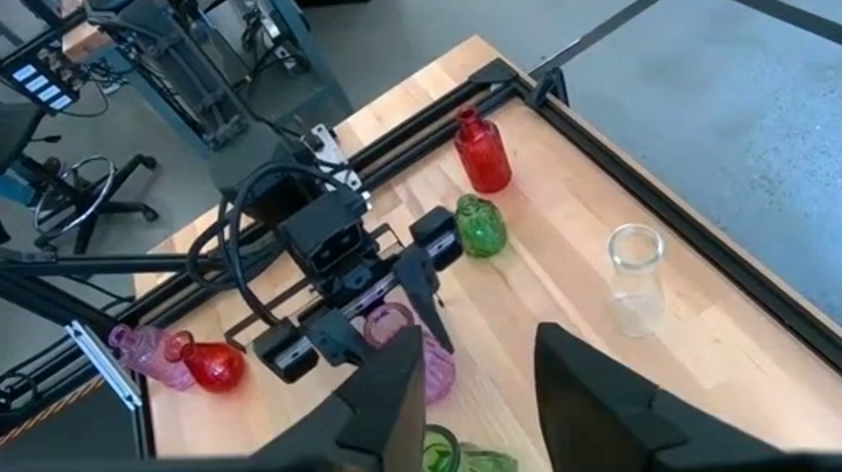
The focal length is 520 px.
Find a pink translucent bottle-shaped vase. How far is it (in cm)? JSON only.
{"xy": [140, 341], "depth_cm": 67.3}
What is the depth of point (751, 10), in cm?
189.7
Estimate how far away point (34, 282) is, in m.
0.670
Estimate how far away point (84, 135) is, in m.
3.153
